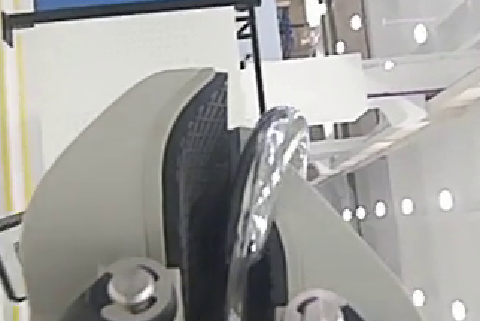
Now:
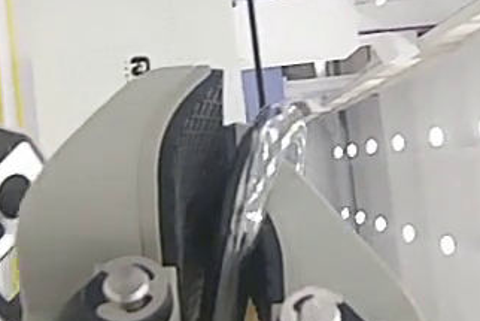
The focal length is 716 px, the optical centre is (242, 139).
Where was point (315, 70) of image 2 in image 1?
[324, 133]
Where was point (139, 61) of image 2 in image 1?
hidden
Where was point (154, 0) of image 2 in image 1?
[163, 63]
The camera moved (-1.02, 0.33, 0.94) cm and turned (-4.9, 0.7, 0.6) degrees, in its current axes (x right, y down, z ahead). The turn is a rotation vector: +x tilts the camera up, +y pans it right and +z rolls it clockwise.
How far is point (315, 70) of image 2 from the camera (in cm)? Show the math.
Match in image 1: (324, 133)
Lens distortion: small
Corrected for the turn = (324, 133) rotated by (4.9, -0.7, -0.6) degrees = (315, 71)
Disparity in y = 71 - 70 = 1 px, too small to triangulate
Estimated depth: about 1088.0 cm
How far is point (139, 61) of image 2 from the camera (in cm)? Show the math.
Match in image 1: hidden, so can't triangulate
Estimated depth: about 316.3 cm
